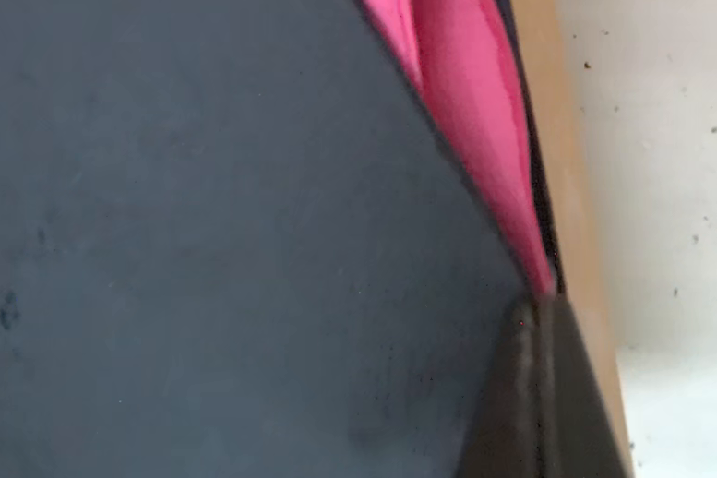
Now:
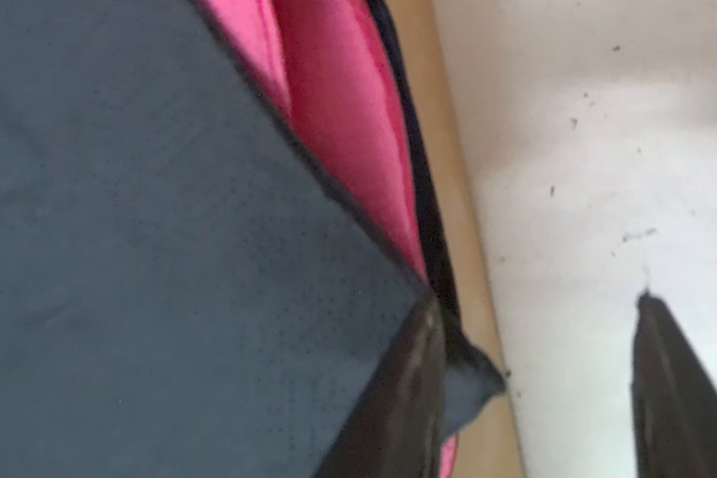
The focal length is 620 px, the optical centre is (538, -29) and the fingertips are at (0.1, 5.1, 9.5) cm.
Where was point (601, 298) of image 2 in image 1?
[713, 384]
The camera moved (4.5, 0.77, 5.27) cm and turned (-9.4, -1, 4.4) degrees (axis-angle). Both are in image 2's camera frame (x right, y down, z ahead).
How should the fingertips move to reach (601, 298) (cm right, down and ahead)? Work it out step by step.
In image 1: (713, 384)
Lens distortion: small
With the camera's turn undone = (713, 384) rotated by (9.4, 1, -4.4) degrees = (734, 239)
Shift in x = 734 - 601 = 133 px
Pixels from centre = 734 - 538 = 196 px
Depth = (focal length * move right - pixels from centre * move ahead) / shift = (620 * 4.5 - 196 * 5.27) / 133 = (2790 - 1032.92) / 133 = 1757.08 / 133 = 13.2 cm
Right of the camera ≈ 1.3 cm
Down from the camera ≈ 6.5 cm
Offset = (right, down, depth) - fingertips = (1.3, 6.5, 13.2) - (0.1, 5.1, 9.5) = (1.2, 1.4, 3.7) cm
Between the fingers? no
